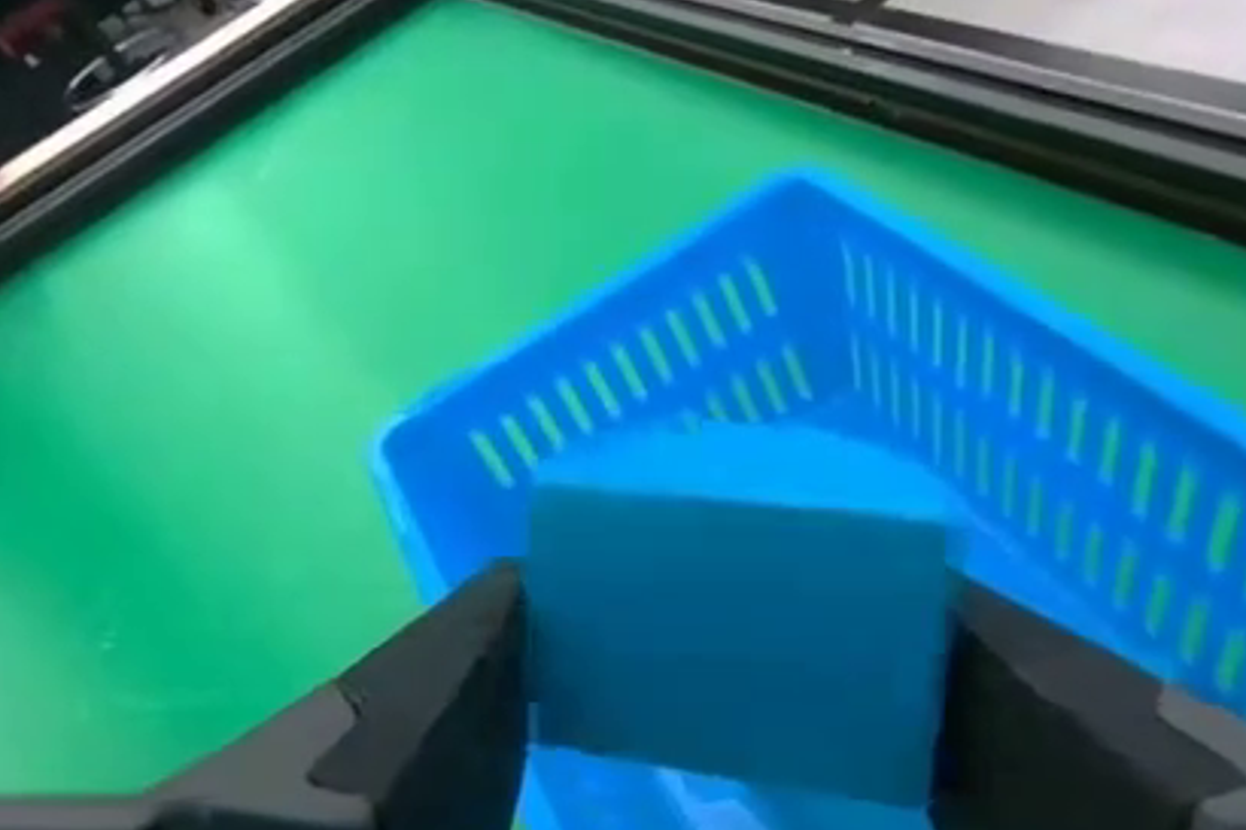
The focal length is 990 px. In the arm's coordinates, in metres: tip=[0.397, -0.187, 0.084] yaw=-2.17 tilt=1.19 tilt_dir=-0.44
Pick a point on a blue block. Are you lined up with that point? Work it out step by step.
Blue block: at (743, 639)
Where the gripper would land if lowered straight down: (704, 595)
Offset right in the image ≈ 0.007 m
Offset up in the image ≈ -0.016 m
Image right, in the arm's axes = (cos(yaw), sin(yaw)) = (cos(-2.17), sin(-2.17)) = (-0.564, -0.826)
Image up, in the arm's axes = (-sin(yaw), cos(yaw)) = (0.826, -0.564)
Move = offset right * image right + offset up * image up = 0.007 * (-0.564, -0.826) + (-0.016) * (0.826, -0.564) = (-0.017, 0.003) m
Target = tip + move = (0.397, -0.187) + (-0.017, 0.003) = (0.380, -0.184) m
Length of the move = sqrt((-0.017)^2 + 0.003^2) = 0.017 m
Lined up (within 0.02 m)? 0.017 < 0.02, so yes
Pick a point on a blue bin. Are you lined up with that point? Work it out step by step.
Blue bin: at (1122, 487)
Where the gripper would land if lowered straight down: (704, 595)
Offset right in the image ≈ 0.058 m
Offset up in the image ≈ 0.042 m
Image right, in the arm's axes = (cos(yaw), sin(yaw)) = (cos(-2.17), sin(-2.17)) = (-0.564, -0.826)
Image up, in the arm's axes = (-sin(yaw), cos(yaw)) = (0.826, -0.564)
Move = offset right * image right + offset up * image up = 0.058 * (-0.564, -0.826) + 0.042 * (0.826, -0.564) = (0.002, -0.072) m
Target = tip + move = (0.397, -0.187) + (0.002, -0.072) = (0.399, -0.259) m
Length of the move = sqrt(0.002^2 + (-0.072)^2) = 0.072 m
Lined up (within 0.02 m)? 0.072 >= 0.02, so no
